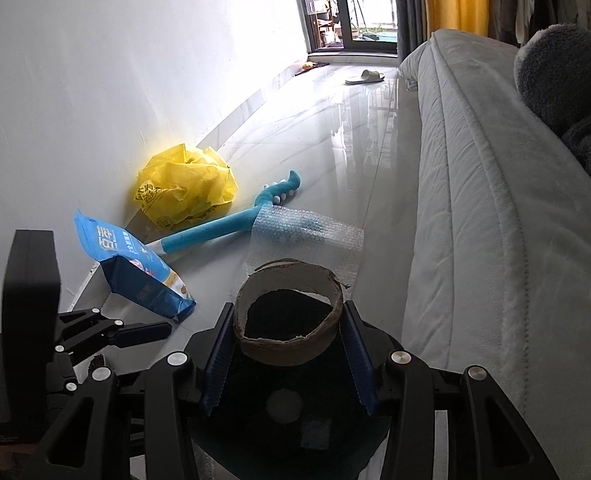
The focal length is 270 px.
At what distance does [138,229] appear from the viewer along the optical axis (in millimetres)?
802

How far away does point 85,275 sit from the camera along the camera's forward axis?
0.644 metres

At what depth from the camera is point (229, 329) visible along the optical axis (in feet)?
0.336

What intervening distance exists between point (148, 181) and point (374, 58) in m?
1.749

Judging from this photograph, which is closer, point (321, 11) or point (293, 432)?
point (293, 432)

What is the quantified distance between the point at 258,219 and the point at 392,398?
684mm

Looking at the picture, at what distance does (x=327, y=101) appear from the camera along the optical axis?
1256 mm

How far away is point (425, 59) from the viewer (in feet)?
2.242

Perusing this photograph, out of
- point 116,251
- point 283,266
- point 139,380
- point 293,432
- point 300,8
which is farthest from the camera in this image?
point 300,8

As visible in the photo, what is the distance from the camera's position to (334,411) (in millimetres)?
435

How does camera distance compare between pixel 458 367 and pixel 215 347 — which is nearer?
pixel 215 347

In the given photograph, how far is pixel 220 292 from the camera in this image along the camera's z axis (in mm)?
670

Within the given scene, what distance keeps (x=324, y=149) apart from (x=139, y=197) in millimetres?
688

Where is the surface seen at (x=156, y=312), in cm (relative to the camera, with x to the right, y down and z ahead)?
(-33.1, 17.3, 55.9)

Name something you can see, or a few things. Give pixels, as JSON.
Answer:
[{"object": "torn brown cardboard ring", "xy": [289, 346]}, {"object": "bin", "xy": [289, 470]}]

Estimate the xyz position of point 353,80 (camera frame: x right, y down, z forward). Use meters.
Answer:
(0.352, -0.956, 1.379)

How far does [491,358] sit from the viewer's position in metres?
0.113

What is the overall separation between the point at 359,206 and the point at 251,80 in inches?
39.23
